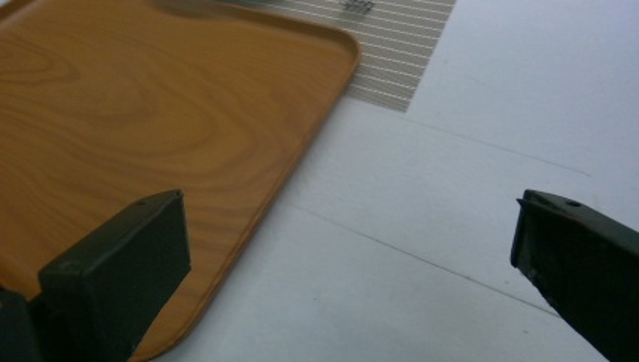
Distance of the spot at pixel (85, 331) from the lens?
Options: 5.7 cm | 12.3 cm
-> 5.7 cm
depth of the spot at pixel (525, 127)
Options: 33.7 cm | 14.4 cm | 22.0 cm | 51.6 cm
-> 22.0 cm
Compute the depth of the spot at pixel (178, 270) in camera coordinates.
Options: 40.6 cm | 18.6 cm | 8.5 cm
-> 8.5 cm
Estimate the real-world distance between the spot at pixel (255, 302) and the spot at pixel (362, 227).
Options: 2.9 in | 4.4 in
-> 2.9 in
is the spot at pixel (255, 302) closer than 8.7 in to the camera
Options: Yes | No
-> Yes
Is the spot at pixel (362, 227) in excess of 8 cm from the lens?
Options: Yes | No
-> Yes
